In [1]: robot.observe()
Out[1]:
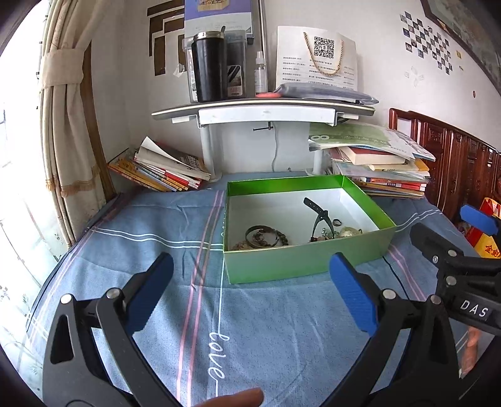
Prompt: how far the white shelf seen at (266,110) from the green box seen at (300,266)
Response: 254 millimeters

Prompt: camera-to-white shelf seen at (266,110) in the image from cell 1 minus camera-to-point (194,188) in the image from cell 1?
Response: -232 millimeters

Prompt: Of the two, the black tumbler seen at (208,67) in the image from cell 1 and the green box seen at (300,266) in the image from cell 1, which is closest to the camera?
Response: The green box

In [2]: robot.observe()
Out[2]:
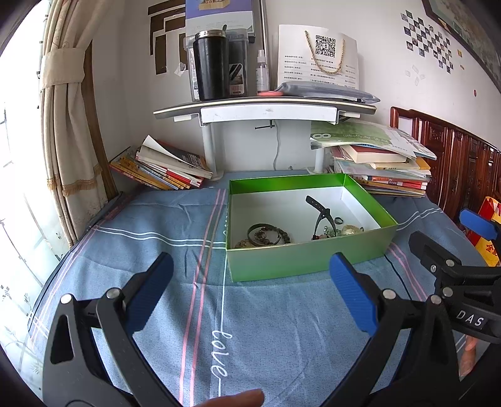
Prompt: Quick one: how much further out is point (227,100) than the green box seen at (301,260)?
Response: 53 millimeters

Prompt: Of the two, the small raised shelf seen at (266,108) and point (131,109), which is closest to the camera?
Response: The small raised shelf seen at (266,108)

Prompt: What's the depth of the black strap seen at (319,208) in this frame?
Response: 280 millimeters

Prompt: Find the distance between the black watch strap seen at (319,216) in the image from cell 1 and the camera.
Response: 281 millimeters

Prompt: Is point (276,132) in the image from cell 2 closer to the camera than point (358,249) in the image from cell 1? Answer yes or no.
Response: No

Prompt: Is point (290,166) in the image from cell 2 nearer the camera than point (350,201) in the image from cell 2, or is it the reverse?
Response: Point (350,201) in the image from cell 2

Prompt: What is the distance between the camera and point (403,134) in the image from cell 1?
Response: 438 millimeters

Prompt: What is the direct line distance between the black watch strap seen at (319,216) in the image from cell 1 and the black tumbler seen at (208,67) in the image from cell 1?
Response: 341 millimeters

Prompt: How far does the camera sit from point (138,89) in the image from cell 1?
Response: 499 millimeters

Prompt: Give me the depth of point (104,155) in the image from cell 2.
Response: 430 millimeters

